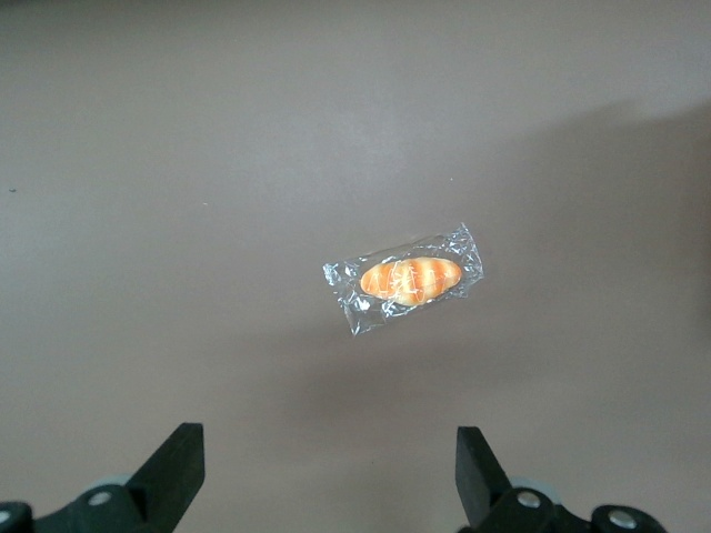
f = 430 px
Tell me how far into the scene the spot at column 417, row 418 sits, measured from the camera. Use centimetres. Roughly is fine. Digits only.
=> 61
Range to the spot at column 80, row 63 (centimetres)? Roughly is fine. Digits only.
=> 56
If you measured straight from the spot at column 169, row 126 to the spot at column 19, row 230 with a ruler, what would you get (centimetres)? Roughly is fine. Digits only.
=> 26
